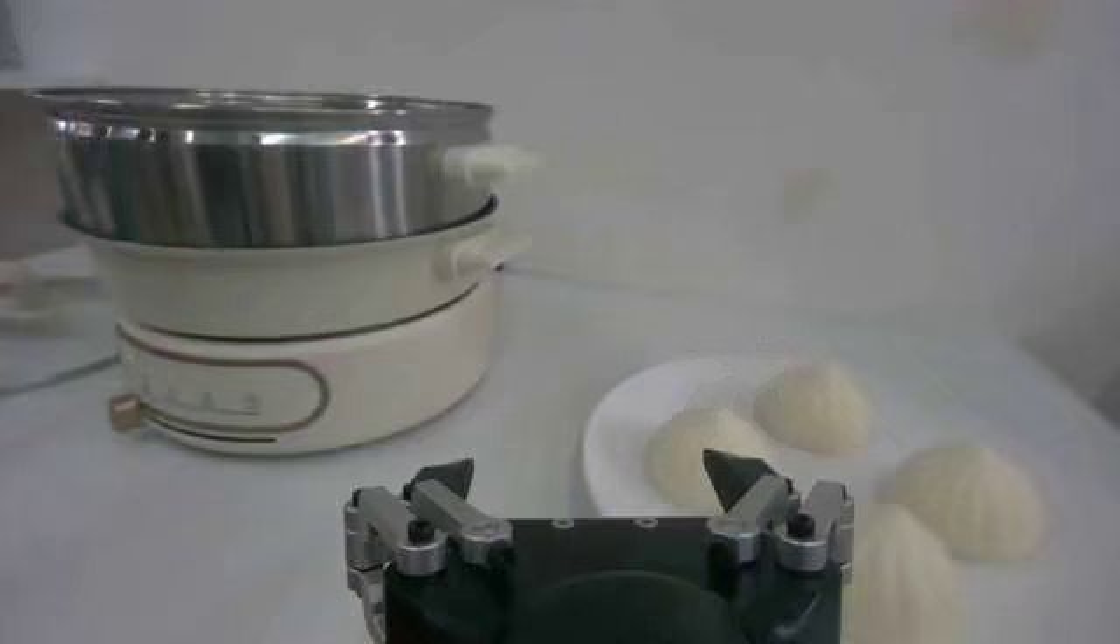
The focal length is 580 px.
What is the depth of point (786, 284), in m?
0.683
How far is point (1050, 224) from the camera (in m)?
0.592
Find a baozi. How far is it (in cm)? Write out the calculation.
Pixel: (814, 408)
Opposite edges: (753, 408), (870, 408)
Span in the image = 870 - 753 = 117 px
Real span ≈ 8.6 cm
Depth = focal length · real span / span in the image = 580 · 8.6 / 117 = 42.6 cm
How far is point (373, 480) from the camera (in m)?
0.378
